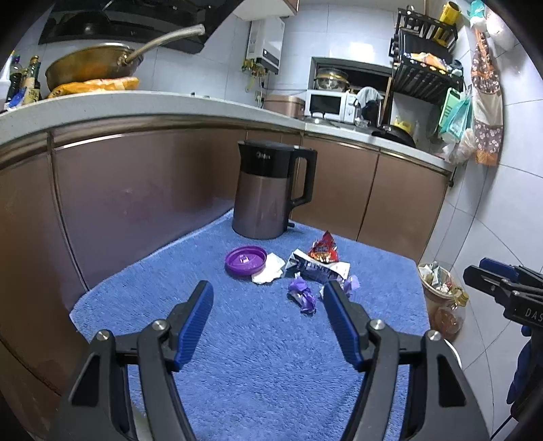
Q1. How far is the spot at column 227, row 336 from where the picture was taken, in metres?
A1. Depth: 0.268 metres.

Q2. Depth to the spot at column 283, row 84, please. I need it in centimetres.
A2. Approximately 147.6 centimetres.

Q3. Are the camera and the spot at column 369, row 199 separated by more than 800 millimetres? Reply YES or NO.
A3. YES

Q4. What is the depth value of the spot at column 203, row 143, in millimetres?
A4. The camera is 466 millimetres from the spot at column 203, row 143.

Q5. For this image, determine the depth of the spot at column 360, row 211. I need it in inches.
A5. Close to 44.0 inches.

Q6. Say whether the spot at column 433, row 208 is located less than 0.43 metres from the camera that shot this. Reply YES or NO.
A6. NO

